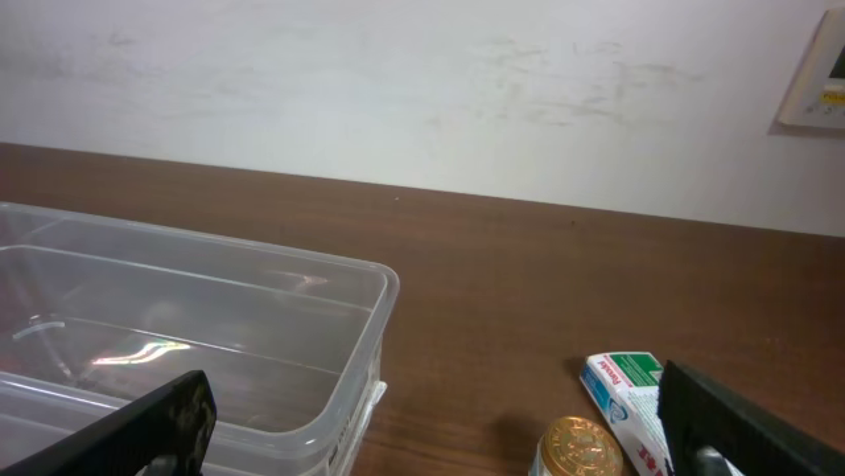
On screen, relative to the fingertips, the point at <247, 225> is higher.
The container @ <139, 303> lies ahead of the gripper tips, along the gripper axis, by 207 mm.
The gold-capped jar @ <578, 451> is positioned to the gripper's right.
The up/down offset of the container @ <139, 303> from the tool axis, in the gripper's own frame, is 114 mm down.
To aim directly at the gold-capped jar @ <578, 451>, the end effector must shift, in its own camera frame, down.
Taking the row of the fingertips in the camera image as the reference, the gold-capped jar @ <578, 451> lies below it.
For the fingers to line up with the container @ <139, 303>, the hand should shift 220 mm left.
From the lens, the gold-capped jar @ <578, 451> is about 220 mm away.
